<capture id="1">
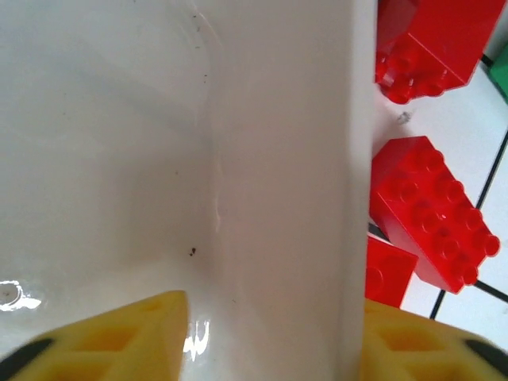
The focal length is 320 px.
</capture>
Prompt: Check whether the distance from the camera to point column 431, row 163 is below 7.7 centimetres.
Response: No.

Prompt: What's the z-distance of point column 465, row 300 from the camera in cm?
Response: Around 16.1 centimetres.

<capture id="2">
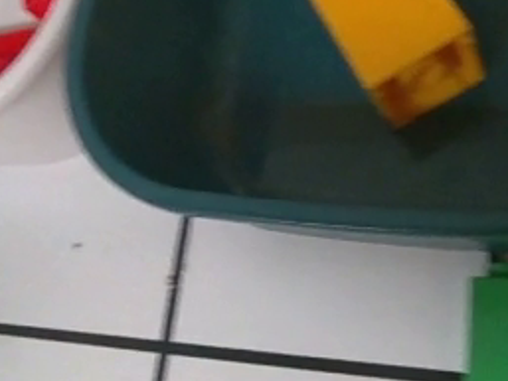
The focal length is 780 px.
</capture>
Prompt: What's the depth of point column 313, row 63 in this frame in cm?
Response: Around 25.6 centimetres.

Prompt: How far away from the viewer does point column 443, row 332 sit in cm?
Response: Around 21.7 centimetres.

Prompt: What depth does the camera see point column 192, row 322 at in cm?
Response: Around 24.8 centimetres.

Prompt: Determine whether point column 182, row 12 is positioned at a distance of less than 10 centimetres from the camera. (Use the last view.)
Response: No.

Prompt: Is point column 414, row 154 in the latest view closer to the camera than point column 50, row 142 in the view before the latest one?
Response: No.

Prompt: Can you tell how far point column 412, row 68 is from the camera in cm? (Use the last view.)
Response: Around 21.7 centimetres.

